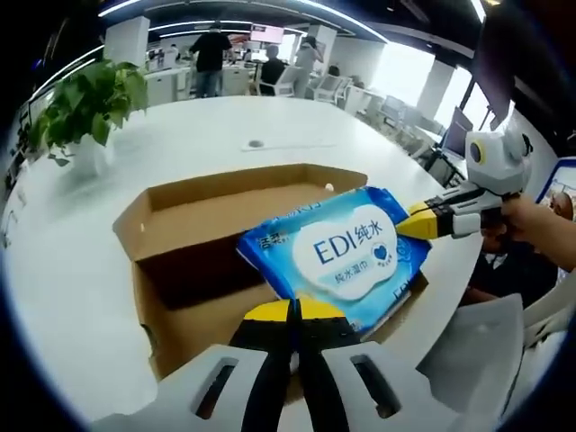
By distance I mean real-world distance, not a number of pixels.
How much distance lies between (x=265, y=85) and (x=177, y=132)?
229.1 cm

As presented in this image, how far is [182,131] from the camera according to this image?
473 millimetres

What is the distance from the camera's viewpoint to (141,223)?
0.185 metres

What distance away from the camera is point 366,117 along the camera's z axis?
161.91 inches

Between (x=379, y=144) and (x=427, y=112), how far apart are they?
4.293 metres

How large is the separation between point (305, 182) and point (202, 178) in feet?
0.649

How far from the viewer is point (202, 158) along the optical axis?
1.299 ft

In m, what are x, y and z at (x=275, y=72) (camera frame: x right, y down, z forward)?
(-0.257, -1.915, 2.035)

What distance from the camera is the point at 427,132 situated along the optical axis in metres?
1.810

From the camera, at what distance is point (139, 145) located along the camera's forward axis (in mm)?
394

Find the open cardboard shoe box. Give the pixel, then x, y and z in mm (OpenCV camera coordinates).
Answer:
(207, 211), at (-118, -3, 238)

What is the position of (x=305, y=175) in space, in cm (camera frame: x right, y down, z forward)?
(2.1, -7.7, 37.4)

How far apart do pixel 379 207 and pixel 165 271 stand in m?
0.233

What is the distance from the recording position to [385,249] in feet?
0.537

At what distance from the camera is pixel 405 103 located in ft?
11.123

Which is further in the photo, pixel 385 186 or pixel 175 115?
pixel 175 115

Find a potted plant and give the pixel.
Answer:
[85, 98]

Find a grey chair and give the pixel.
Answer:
[477,351]

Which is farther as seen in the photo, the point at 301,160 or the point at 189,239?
the point at 301,160

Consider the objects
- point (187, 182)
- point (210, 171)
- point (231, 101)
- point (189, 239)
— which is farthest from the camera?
point (231, 101)
